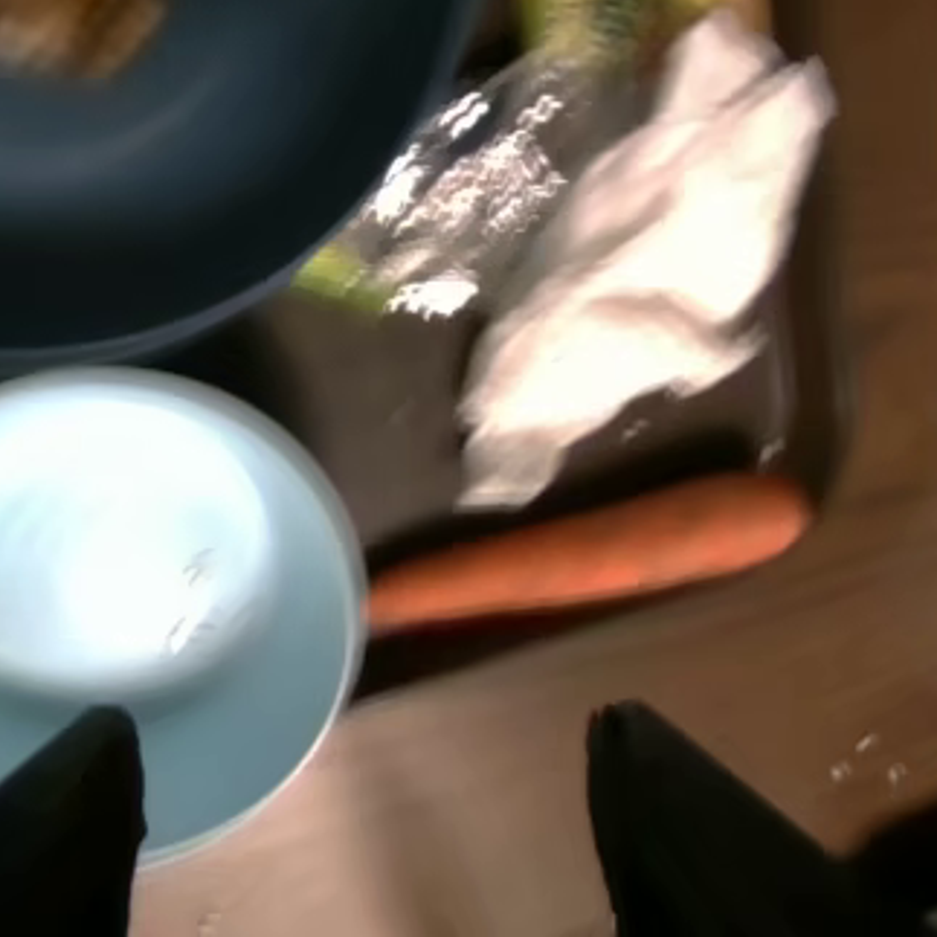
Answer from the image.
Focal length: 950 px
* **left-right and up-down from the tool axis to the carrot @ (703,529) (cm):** right by 9.6 and down by 7.4
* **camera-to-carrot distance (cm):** 26.7
